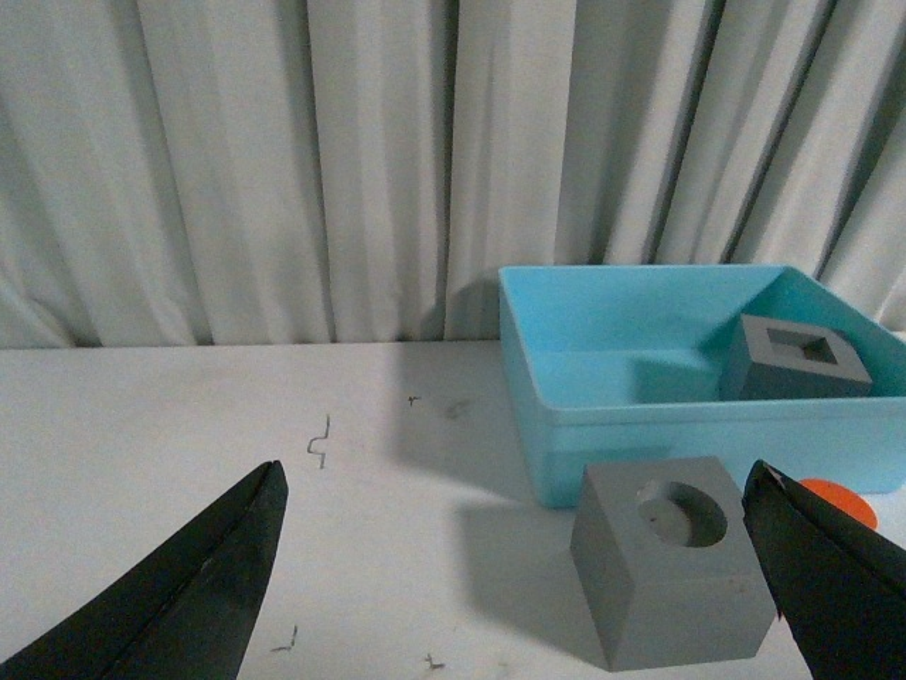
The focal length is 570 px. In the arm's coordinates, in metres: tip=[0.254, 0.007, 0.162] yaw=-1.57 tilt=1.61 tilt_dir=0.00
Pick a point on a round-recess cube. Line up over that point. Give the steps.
Round-recess cube: pixel (673, 574)
Going straight down, the gripper lands: below the picture
Gap right in the picture ≈ 0.110 m
Gap up in the picture ≈ 0.118 m
Picture right, in the arm's axes = (cos(yaw), sin(yaw)) = (cos(-1.57), sin(-1.57)) = (0.001, -1.000)
Picture up, in the arm's axes = (-sin(yaw), cos(yaw)) = (1.000, 0.001)
Move = gap right × picture right + gap up × picture up = 0.110 × (0.001, -1.000) + 0.118 × (1.000, 0.001) = (0.118, -0.110) m
New position = tip + move = (0.254, 0.007) + (0.118, -0.110) = (0.372, -0.103) m
Length of the move = √(0.118² + (-0.110)²) = 0.161 m
Lined up before moving (within 0.02 m)? 0.161 ≥ 0.02, so no
